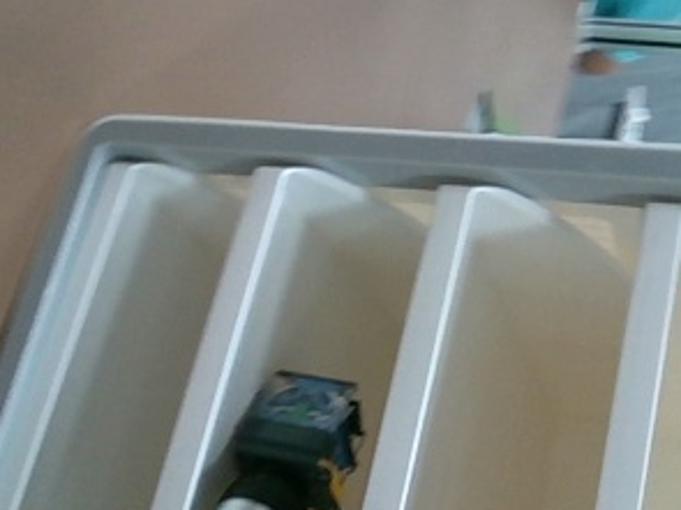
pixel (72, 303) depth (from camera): 0.33 m.
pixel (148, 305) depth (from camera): 0.37 m.
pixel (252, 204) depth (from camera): 0.31 m.
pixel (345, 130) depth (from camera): 0.31 m.
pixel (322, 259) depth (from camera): 0.35 m.
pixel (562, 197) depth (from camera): 0.30 m.
